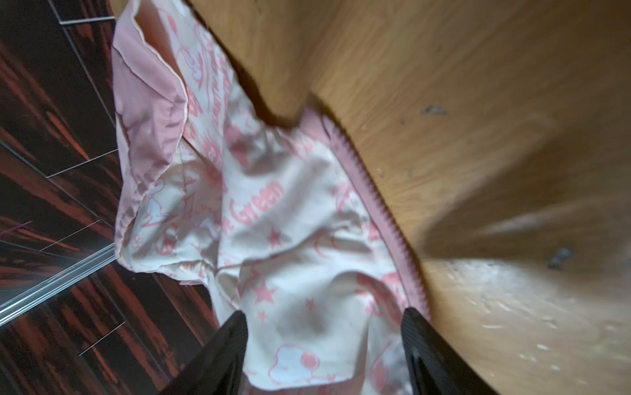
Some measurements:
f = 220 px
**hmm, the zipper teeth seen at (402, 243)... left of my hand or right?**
Right.

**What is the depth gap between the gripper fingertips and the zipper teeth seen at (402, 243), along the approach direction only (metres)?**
0.022 metres.

